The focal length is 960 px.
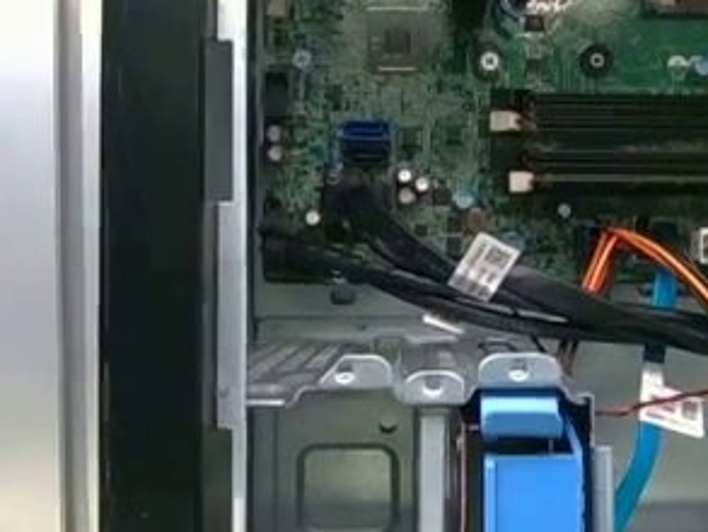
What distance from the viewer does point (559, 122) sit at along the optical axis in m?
0.327

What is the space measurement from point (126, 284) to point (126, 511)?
1.69 inches

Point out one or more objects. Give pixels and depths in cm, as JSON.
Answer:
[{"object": "silver drive cage", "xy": [320, 484], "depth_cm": 35.8}]

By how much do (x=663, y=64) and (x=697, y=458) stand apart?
0.483ft

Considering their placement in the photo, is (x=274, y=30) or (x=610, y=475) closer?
(x=610, y=475)

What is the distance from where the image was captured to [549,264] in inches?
13.26

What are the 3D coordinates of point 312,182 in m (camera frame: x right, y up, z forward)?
(-0.014, 0.029, 0.341)

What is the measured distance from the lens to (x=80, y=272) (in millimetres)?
371

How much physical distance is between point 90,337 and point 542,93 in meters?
0.190

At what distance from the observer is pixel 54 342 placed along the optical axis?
0.371 meters

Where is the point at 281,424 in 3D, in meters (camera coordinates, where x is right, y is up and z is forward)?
(-0.026, -0.058, 0.358)

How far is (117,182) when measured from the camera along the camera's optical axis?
0.187 m

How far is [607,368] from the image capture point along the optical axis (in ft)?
1.138

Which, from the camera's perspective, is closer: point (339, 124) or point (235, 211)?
point (235, 211)

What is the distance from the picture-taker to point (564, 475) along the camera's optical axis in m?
0.199

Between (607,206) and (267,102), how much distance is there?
0.124m

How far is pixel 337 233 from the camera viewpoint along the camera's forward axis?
0.319 metres

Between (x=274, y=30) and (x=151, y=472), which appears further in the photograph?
(x=274, y=30)
